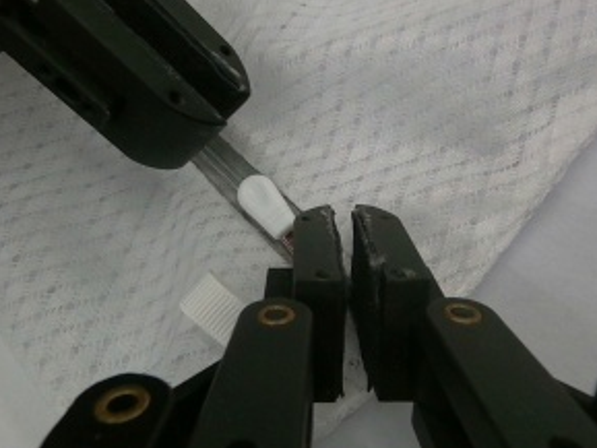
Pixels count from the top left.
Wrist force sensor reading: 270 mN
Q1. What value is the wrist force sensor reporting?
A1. 270 mN

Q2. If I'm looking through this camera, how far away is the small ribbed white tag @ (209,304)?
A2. 10.3 cm

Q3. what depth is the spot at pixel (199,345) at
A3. 10.4 cm

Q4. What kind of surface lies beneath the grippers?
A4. A white textured fabric with a zigzag, mesh-like pattern lies on a plain pale surface.

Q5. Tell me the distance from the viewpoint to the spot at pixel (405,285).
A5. 6.8 cm

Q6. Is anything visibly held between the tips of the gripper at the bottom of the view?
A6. No, there is an open gap between its tips and nothing can be seen clamped there.

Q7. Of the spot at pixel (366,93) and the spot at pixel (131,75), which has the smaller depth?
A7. the spot at pixel (131,75)

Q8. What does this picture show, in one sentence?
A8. Two black robot grippers are positioned over a white, mesh-like fabric item with a clear strip, a white pull tab and a small ribbed white tag.

